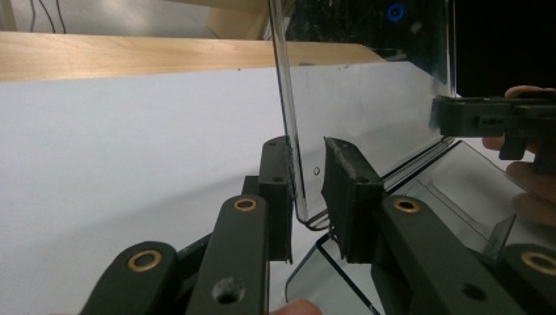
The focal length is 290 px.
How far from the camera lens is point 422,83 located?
187 millimetres

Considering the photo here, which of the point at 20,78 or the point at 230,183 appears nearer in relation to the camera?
the point at 230,183

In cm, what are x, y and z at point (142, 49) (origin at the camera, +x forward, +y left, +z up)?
(28.0, 13.4, 10.7)

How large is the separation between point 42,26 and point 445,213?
1832mm

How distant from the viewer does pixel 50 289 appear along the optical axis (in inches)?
3.94

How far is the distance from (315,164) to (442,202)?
0.17 m

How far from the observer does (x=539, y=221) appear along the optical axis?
0.20 meters

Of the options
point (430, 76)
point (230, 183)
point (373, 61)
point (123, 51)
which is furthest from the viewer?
point (123, 51)

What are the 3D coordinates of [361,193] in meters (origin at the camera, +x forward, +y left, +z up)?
(0.073, -0.021, -0.009)

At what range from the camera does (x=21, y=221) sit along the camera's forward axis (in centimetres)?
11.3

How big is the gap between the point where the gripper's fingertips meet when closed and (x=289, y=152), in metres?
0.02

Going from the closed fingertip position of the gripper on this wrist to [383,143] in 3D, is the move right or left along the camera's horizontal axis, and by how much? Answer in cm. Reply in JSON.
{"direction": "right", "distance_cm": 4.8}

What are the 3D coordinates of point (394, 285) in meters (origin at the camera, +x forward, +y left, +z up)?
(0.067, -0.027, -0.030)

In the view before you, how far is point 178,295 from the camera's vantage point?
0.192ft

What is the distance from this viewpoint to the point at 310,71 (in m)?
0.10

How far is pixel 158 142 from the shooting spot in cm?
16.9

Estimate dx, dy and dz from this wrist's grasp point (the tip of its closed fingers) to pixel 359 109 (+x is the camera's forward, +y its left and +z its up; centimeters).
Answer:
(1.8, -2.8, 2.4)

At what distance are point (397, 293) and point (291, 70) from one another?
7.0cm

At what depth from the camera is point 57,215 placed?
119 mm

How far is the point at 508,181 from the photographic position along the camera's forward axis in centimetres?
20.2

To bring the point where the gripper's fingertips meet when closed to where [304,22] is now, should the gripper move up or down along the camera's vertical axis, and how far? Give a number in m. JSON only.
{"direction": "up", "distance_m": 0.047}

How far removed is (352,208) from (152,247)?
49 millimetres

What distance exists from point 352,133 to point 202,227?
0.274 feet

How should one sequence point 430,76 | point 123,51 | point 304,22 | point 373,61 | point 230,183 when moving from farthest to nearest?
point 123,51 → point 430,76 → point 230,183 → point 373,61 → point 304,22

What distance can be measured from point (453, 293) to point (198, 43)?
34.7cm

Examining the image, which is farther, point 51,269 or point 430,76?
point 430,76

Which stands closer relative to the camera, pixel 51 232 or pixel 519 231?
pixel 51 232
